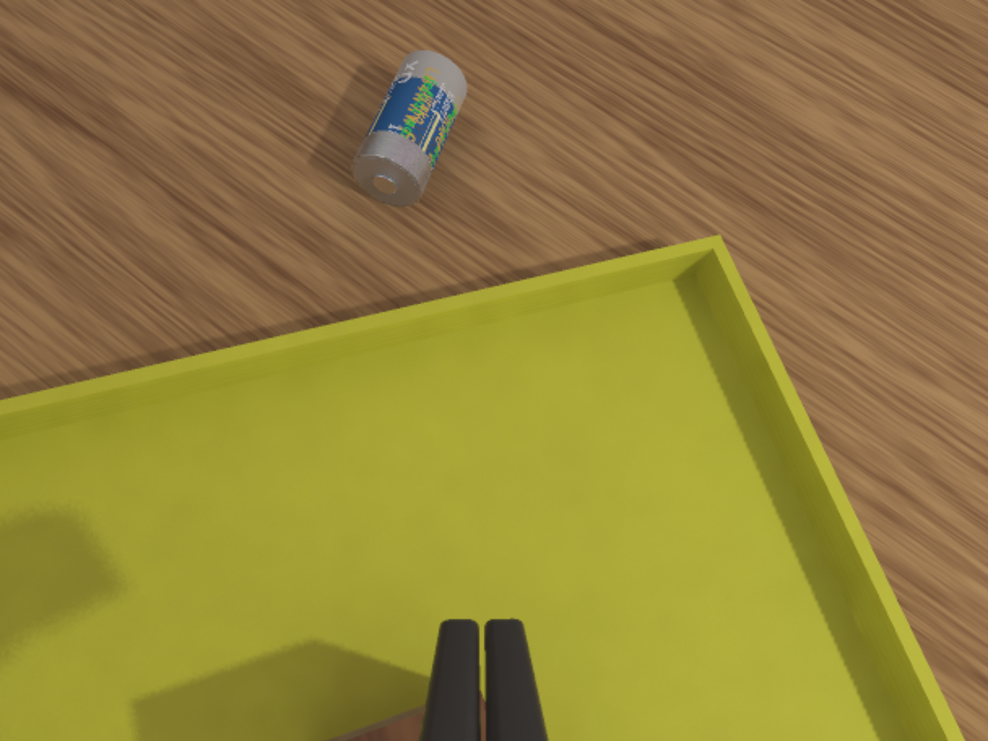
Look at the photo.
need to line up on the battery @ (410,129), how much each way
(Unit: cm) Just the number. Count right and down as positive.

[-2.3, -7.6]

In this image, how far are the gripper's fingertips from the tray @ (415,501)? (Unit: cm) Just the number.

11.3

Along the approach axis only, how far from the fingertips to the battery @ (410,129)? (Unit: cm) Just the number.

17.2

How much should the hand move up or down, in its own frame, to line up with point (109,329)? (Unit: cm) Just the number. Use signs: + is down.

-1.5

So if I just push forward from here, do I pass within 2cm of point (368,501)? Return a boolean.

false

